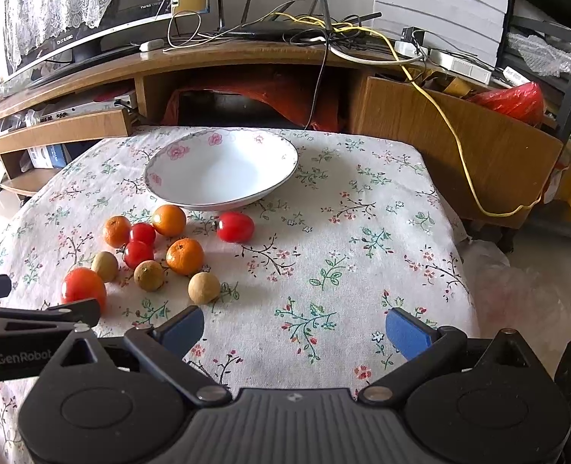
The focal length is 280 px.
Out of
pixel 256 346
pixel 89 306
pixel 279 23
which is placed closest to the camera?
pixel 89 306

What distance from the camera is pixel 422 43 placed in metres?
0.454

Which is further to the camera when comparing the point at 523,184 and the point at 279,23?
the point at 279,23

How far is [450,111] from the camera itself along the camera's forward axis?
1.195ft

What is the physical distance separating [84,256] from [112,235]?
4.9cm

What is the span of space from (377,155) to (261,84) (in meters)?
0.267

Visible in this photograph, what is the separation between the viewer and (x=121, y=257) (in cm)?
24.6

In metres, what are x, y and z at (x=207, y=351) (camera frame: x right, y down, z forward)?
(-0.057, 0.085, 0.185)

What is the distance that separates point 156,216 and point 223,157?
0.144 m

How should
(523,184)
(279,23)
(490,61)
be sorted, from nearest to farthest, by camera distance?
(523,184) → (279,23) → (490,61)

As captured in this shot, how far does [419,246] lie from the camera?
0.251 metres

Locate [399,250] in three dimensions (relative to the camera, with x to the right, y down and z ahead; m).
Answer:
(0.107, 0.017, 0.252)

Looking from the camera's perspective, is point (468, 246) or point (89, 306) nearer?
point (89, 306)

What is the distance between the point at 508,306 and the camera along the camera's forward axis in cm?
40.2

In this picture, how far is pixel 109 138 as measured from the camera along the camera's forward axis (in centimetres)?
44.2

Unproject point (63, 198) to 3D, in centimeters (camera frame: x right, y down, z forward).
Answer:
(-31.2, -5.1, 30.4)

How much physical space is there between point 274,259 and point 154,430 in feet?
0.695

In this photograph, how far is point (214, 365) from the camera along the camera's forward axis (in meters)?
0.178

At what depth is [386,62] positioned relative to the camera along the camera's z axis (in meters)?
0.362

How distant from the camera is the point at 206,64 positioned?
1.298 feet

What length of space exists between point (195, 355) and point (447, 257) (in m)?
0.233

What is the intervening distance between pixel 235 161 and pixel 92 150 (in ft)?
0.957

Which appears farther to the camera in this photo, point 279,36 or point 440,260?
point 279,36
